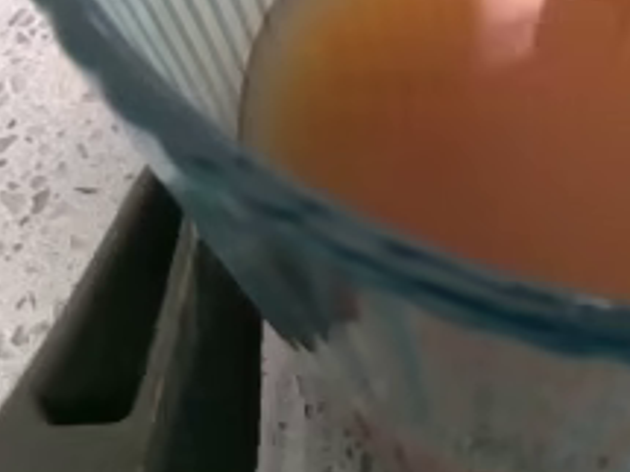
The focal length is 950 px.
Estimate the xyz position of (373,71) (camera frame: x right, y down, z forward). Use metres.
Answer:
(0.007, -0.019, 0.111)

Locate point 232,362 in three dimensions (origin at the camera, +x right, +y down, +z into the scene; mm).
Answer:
(-7, 12, 96)

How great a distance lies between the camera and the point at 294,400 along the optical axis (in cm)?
14.7

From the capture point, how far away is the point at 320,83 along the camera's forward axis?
0.110 meters

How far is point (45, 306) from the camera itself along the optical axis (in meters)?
0.159

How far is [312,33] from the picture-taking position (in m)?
0.112

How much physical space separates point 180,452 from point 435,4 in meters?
0.061

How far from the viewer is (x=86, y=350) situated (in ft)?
0.291

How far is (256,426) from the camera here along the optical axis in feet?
0.331

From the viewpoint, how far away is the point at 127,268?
0.312ft

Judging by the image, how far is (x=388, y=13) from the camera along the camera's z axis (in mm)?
113

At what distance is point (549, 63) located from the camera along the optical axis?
109 millimetres

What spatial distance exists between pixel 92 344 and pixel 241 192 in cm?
4.2

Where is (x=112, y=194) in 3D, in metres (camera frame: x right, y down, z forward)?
(-0.032, -0.007, 0.166)
